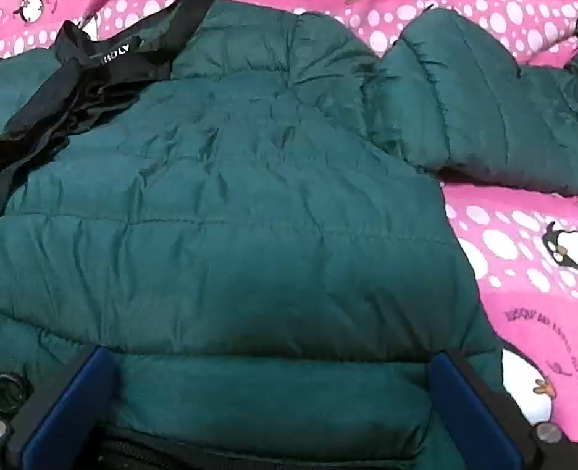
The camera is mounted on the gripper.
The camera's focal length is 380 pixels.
Relative to the camera, pixel (x=191, y=415) sits at a depth of 0.084 metres.
From the look of it, pixel (x=348, y=18) is 0.316 metres from the camera.
A string stretched from pixel (x=191, y=415) to pixel (x=170, y=68) would measure 0.296 metres.
